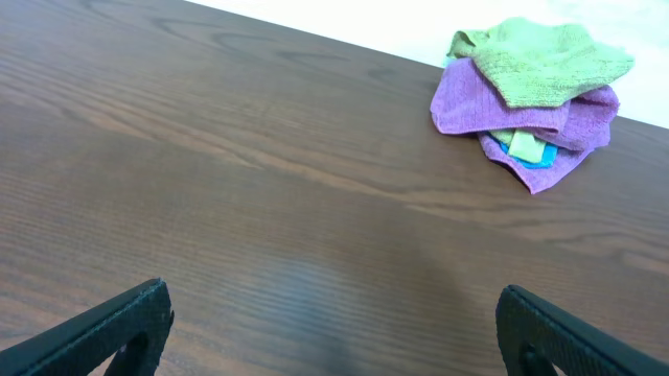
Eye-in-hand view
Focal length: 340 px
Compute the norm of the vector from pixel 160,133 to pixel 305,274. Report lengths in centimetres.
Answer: My estimate is 20.5 cm.
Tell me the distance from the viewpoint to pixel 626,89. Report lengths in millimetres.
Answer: Around 563 mm.
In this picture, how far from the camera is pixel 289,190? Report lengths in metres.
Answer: Somewhere near 0.311 m.
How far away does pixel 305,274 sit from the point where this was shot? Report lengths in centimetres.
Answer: 25.5 cm from the camera.
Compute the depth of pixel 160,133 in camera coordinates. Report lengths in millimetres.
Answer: I'd say 332 mm.
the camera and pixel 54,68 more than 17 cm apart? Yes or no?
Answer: yes
